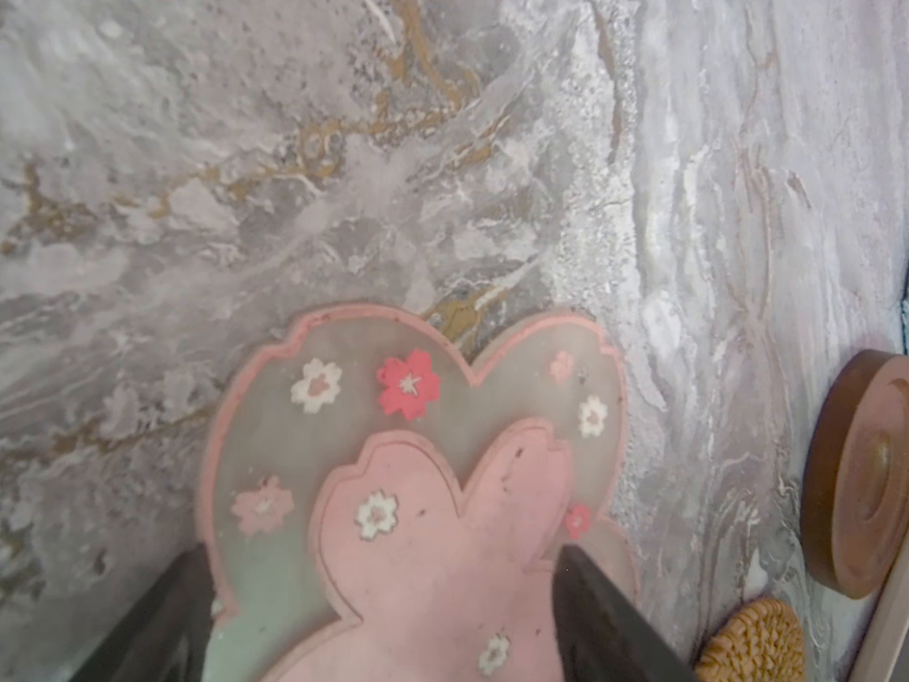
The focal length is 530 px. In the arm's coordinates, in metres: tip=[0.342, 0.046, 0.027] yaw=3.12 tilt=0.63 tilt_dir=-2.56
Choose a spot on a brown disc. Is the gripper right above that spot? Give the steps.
Brown disc: pixel (869, 434)
Where the gripper would land: (330, 524)
Error right in the image ≈ 0.268 m
Error up in the image ≈ -0.037 m (as if seen from straight overhead; perspective puts the point's pixel above the landing spot)
Image right, in the arm's axes = (cos(yaw), sin(yaw)) = (cos(3.12), sin(3.12)) = (-1.000, 0.022)
Image up, in the arm's axes = (-sin(yaw), cos(yaw)) = (-0.022, -1.000)
Move = error right · image right + error up · image up = 0.268 · (-1.000, 0.022) + (-0.037) · (-0.022, -1.000) = (-0.267, 0.043) m
New position = tip + move = (0.342, 0.046) + (-0.267, 0.043) = (0.075, 0.089) m
Distance to move = √((-0.267)² + 0.043²) = 0.270 m
Lined up (within 0.02 m)? 0.270 ≥ 0.02, so no
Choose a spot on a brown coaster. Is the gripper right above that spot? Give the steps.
Brown coaster: pixel (747, 667)
Where the gripper would land: (330, 524)
Error right in the image ≈ 0.175 m
Error up in the image ≈ -0.106 m
Image right, in the arm's axes = (cos(yaw), sin(yaw)) = (cos(3.12), sin(3.12)) = (-1.000, 0.022)
Image up, in the arm's axes = (-sin(yaw), cos(yaw)) = (-0.022, -1.000)
Move = error right · image right + error up · image up = 0.175 · (-1.000, 0.022) + (-0.106) · (-0.022, -1.000) = (-0.173, 0.110) m
New position = tip + move = (0.342, 0.046) + (-0.173, 0.110) = (0.169, 0.156) m
Distance to move = √((-0.173)² + 0.110²) = 0.205 m
Lined up (within 0.02 m)? 0.205 ≥ 0.02, so no
